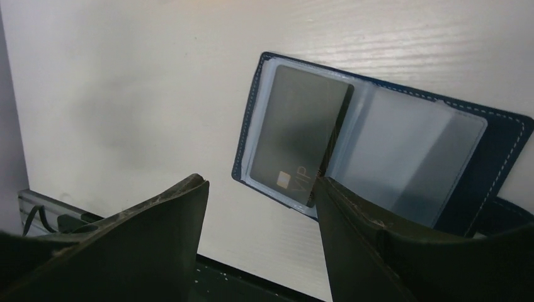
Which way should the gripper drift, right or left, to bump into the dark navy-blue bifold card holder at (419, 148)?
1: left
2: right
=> 2
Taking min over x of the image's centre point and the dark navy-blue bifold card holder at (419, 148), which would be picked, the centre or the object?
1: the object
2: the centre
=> 2
